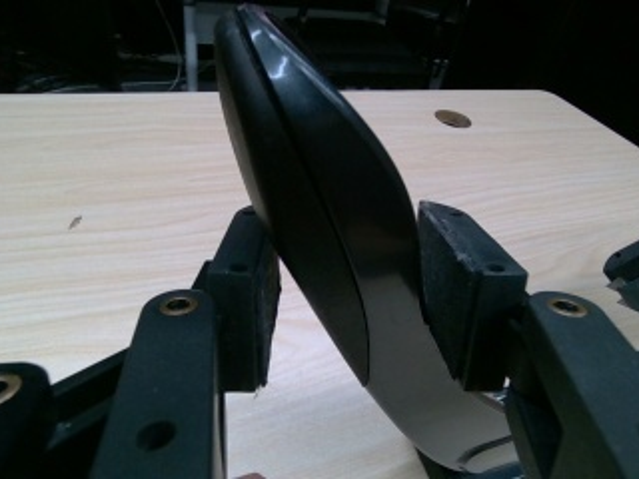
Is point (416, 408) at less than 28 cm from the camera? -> Yes
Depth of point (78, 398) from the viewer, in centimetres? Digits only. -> 6.7
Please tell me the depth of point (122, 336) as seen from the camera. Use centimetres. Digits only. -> 26.4
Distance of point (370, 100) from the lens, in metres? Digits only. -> 0.568
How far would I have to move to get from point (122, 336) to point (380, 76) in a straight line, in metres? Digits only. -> 1.158
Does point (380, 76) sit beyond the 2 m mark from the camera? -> No
